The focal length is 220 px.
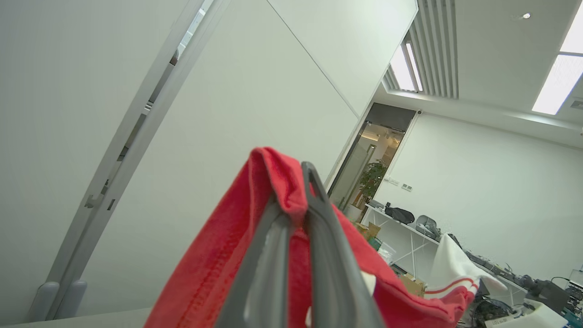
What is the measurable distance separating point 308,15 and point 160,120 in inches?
25.27

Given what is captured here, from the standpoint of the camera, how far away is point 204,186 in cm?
76.8

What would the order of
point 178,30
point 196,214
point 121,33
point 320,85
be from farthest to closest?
point 320,85 → point 196,214 → point 178,30 → point 121,33

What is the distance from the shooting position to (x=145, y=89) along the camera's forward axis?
0.56 m

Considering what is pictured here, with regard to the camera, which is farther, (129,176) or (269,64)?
(269,64)

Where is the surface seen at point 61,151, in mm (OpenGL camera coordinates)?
(-526, 10, -482)

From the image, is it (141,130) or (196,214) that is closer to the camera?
(141,130)

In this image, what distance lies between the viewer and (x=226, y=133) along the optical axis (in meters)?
0.76

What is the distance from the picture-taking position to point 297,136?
3.319 feet

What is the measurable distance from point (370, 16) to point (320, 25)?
0.38 metres

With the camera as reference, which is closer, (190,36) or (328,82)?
(190,36)

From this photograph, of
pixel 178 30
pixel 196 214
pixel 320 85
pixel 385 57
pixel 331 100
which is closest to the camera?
pixel 178 30

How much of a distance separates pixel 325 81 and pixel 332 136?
31.0 cm

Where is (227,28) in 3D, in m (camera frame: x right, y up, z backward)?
(-0.190, 0.378, -0.645)

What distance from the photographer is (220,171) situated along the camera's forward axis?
0.79 meters

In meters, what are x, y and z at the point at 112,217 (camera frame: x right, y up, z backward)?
(-0.501, -0.171, -0.602)

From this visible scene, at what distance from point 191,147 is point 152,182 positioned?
15.0cm

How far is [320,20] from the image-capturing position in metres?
0.87

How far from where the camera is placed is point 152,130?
0.60 meters

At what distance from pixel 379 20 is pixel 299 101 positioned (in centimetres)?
66.7

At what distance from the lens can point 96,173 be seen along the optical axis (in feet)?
1.78

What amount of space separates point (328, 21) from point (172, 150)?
0.78 meters

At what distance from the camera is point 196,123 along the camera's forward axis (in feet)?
2.24
